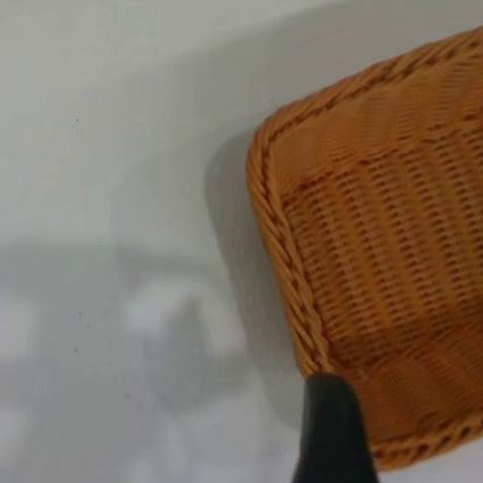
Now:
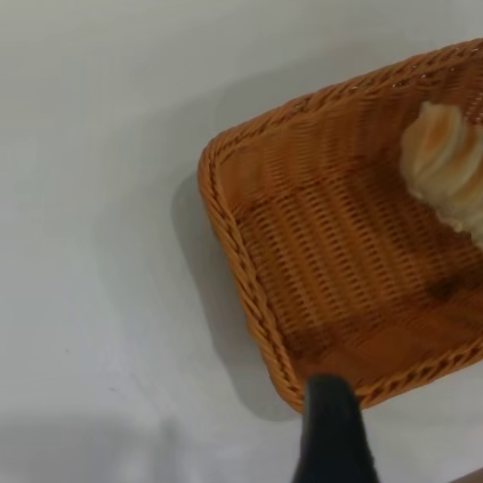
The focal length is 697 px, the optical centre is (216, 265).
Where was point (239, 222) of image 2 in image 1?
[287, 204]
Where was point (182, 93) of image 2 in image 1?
[225, 30]
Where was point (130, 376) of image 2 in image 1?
[150, 382]
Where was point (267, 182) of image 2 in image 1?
[326, 156]
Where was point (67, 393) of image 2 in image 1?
[76, 400]
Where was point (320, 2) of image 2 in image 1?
out of view
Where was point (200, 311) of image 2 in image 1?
[234, 307]
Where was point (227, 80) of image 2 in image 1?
[283, 15]
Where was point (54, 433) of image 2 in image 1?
[60, 446]
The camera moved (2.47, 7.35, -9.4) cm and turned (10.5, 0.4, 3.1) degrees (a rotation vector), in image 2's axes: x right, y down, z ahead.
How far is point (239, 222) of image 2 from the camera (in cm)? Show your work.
Match in image 1: (287, 204)
Lens distortion: small
With the camera's turn undone = (287, 204) rotated by (-10.5, -0.4, -3.1) degrees = (282, 328)
Parallax in y = 328 − 222 = 106 px
Pixels from centre = 328 − 265 = 63 px
Depth = (focal length × move down − pixels from centre × move ahead) ÷ parallax = (697 × 7.35 − 63 × (-9.4)) ÷ 106 = (5122.95 − (-592.2)) ÷ 106 = 5715.15 ÷ 106 = 53.9 cm
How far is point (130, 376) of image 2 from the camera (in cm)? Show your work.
Match in image 1: (150, 382)
Lens distortion: small
With the camera's turn undone = (150, 382) rotated by (-10.5, -0.4, -3.1) degrees = (152, 523)
Parallax in y = 523 − 376 = 147 px
Pixels from centre = 523 − 265 = 258 px
Depth = (focal length × move down − pixels from centre × move ahead) ÷ parallax = (697 × 7.35 − 258 × (-9.4)) ÷ 147 = (5122.95 − (-2425.2)) ÷ 147 = 7548.15 ÷ 147 = 51.3 cm
